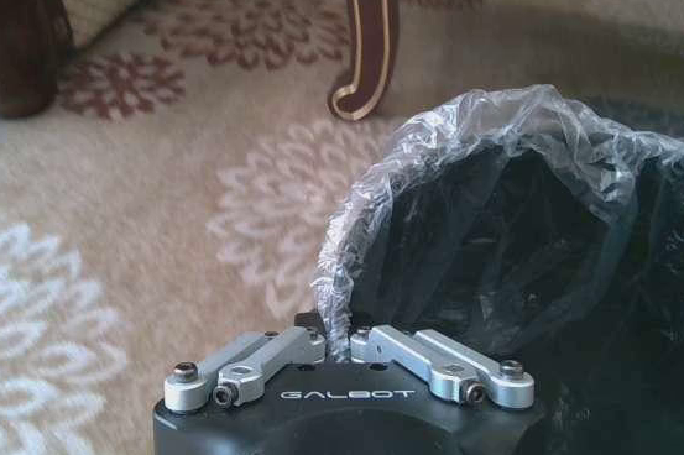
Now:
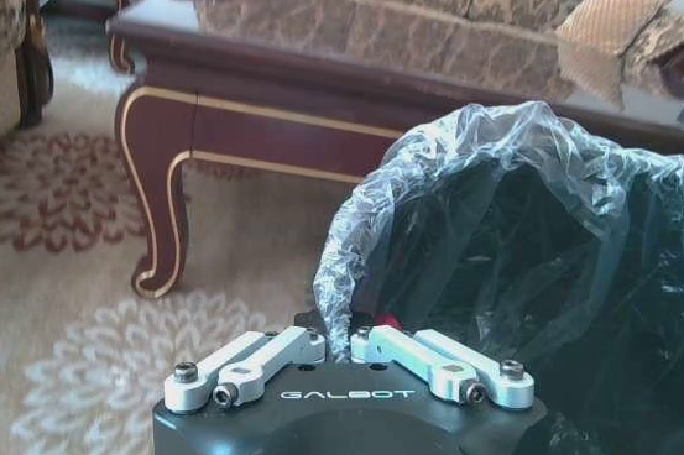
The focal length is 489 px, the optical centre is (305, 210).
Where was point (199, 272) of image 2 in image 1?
[402, 100]
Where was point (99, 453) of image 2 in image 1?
[294, 263]
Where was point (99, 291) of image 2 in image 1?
[293, 108]
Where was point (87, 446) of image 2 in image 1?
[281, 255]
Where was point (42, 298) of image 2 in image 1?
[235, 110]
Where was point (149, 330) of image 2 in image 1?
[346, 152]
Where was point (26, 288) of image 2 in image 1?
[220, 99]
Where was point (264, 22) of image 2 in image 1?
out of view
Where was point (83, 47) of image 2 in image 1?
out of view
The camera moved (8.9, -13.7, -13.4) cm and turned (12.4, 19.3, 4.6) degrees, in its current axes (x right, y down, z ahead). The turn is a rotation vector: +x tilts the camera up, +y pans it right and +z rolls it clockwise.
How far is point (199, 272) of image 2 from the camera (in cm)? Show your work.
In image 1: (402, 100)
Lens distortion: small
Corrected for the turn = (402, 100) rotated by (-12.4, -19.3, -4.6) degrees = (230, 208)
Disparity in y = 208 - 272 = -64 px
Pixels from centre = 208 - 210 = -2 px
Depth = (focal length × move down - pixels from centre × move ahead) / disparity = (489 × (-13.7) - (-2) × (-13.4)) / (-64) = (-6699.3 - 26.8) / (-64) = -6726.1 / (-64) = 105.1 cm
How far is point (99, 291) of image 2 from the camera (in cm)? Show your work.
In image 1: (293, 108)
Lens distortion: small
Corrected for the turn = (293, 108) rotated by (-12.4, -19.3, -4.6) degrees = (117, 221)
Disparity in y = 221 - 291 = -70 px
Pixels from centre = 221 - 210 = 11 px
Depth = (focal length × move down - pixels from centre × move ahead) / disparity = (489 × (-13.7) - 11 × (-13.4)) / (-70) = (-6699.3 - (-147.4)) / (-70) = -6551.9 / (-70) = 93.6 cm
